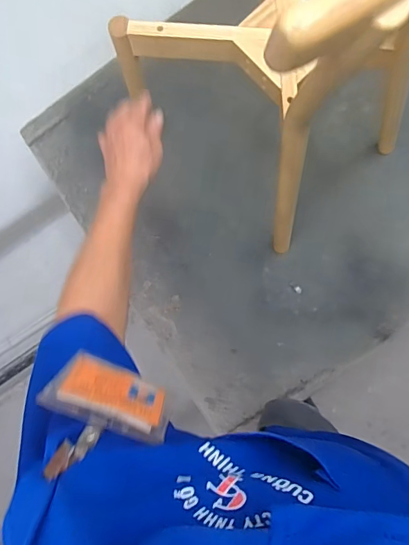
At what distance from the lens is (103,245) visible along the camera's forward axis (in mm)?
514

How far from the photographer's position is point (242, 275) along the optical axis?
1.033 meters

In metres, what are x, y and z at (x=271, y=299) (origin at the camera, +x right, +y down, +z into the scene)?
(0.168, 0.069, 1.030)

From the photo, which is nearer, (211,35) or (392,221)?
(211,35)

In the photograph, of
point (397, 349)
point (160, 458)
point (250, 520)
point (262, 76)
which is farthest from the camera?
point (397, 349)

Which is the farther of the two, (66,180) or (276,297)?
(66,180)

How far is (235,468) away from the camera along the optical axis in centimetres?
29.3

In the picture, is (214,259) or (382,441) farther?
(382,441)

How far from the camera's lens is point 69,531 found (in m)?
0.233

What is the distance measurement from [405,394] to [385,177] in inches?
29.99

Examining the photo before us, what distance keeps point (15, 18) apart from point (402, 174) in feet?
5.680

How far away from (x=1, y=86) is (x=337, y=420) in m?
1.946

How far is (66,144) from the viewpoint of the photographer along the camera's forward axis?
3.792 ft

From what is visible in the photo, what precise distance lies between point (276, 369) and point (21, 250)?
3.460ft

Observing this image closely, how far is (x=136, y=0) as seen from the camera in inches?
74.20

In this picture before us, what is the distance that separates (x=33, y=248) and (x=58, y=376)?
1322mm

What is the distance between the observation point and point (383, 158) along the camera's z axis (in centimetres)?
100.1

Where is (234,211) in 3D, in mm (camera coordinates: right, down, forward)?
(73, -149, 999)

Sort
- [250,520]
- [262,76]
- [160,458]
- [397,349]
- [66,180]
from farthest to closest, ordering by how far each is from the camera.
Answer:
[397,349], [66,180], [262,76], [160,458], [250,520]

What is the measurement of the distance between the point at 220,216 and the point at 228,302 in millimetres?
217

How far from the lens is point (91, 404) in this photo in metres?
0.327

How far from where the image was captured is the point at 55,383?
334 millimetres

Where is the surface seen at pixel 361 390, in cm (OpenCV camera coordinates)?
(52.8, 39.7, 138.1)
